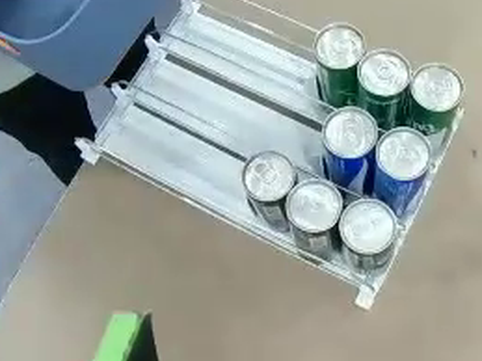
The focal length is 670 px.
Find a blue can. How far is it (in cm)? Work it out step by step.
Location: (352, 133)
Endpoints: (324, 146), (372, 152)
Size in pixels = √((372 − 324)² + (152 − 146)²) = 48 px
Physical size ≈ 4.4 cm
Distance = focal length × physical size / size in pixels = 670 × 4.4 / 48 = 61.4 cm
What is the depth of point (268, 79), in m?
0.795
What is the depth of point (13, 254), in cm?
161.5
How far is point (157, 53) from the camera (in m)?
0.810
